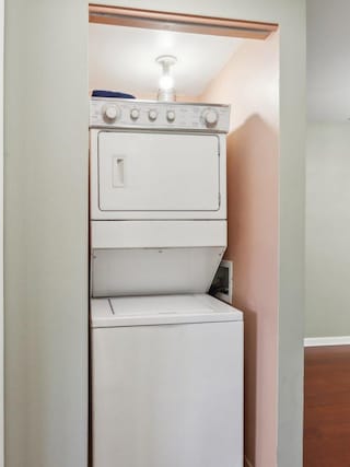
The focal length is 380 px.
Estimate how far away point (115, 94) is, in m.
1.946
